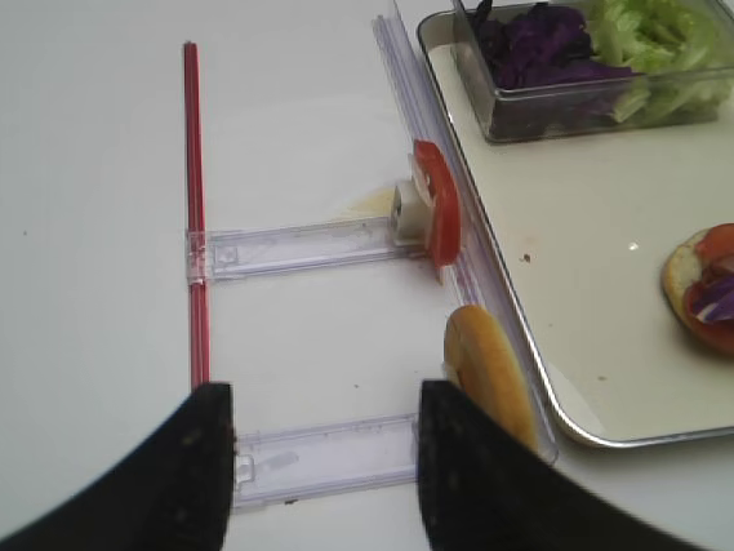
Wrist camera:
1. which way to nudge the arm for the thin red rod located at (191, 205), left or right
The thin red rod located at (191, 205)? left.
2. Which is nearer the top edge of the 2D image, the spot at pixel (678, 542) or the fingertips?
The fingertips are closer to the top edge than the spot at pixel (678, 542).
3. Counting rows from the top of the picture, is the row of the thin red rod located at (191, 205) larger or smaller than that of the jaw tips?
The row number is smaller for the thin red rod located at (191, 205).
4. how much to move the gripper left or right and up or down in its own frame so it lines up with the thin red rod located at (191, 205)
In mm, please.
You'd move 87 millimetres to the left and 41 millimetres down.
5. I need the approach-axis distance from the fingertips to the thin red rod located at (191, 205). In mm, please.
Estimated 320 millimetres.
